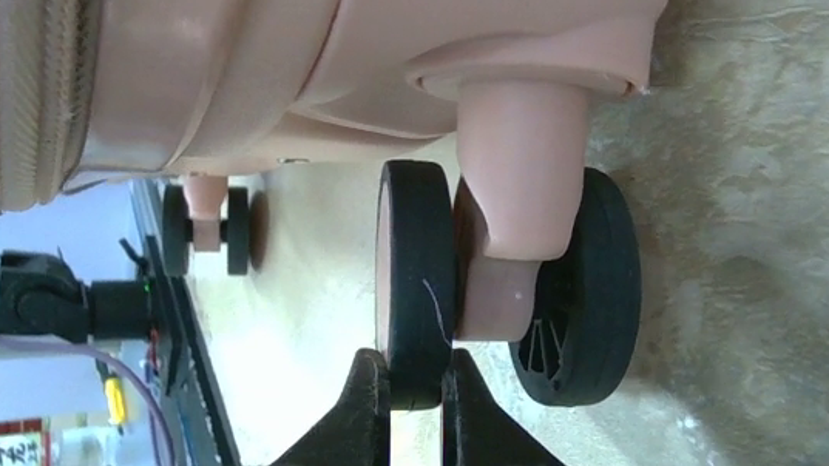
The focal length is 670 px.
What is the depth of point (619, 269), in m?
0.134
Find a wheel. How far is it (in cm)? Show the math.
Location: (571, 355)
Endpoints: (549, 405), (628, 207)
Apparent span = sqrt((628 - 549)**2 + (405 - 207)**2) = 213 px
Real span ~ 4.6 cm
Depth = focal length * real span / apparent span = 670 * 4.6 / 213 = 14.5 cm
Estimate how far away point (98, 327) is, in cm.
63.8
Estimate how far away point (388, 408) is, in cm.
10.5
